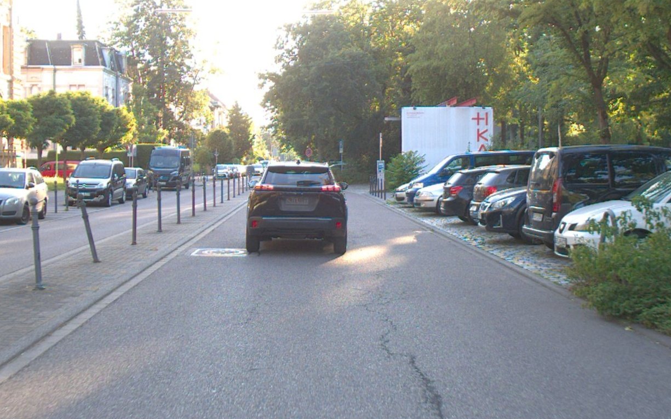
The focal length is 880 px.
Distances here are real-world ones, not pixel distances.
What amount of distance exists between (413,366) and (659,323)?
9.82 feet

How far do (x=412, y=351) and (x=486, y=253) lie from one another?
8.73 meters

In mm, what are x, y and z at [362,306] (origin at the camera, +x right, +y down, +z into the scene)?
(297, 1020, 9828)

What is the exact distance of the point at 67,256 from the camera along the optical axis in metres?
15.1

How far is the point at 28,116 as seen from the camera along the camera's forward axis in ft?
150

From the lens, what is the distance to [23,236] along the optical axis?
20557mm

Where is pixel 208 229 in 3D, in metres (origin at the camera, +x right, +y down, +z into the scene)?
(-2.93, 0.44, 20.57)

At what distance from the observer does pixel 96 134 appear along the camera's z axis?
5750 centimetres

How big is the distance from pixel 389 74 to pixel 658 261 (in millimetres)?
69765

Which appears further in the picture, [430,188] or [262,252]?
[430,188]

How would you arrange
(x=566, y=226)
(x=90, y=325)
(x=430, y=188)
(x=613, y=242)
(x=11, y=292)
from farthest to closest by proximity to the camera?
(x=430, y=188), (x=566, y=226), (x=11, y=292), (x=613, y=242), (x=90, y=325)

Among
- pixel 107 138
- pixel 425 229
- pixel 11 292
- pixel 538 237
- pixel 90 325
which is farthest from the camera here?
pixel 107 138

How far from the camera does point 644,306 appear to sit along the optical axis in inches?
347

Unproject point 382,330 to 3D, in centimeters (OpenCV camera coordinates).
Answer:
(44, 110, 845)

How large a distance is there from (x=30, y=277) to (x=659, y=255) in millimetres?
8090

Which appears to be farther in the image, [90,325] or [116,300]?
[116,300]

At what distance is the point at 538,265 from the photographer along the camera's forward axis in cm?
1366

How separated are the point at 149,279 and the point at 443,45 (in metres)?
39.3

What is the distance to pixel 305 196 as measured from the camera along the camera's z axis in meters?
14.4

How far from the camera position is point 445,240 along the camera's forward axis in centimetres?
1844

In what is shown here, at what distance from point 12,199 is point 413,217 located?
1150 centimetres

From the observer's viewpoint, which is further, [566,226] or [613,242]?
[566,226]

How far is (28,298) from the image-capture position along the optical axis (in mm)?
9900
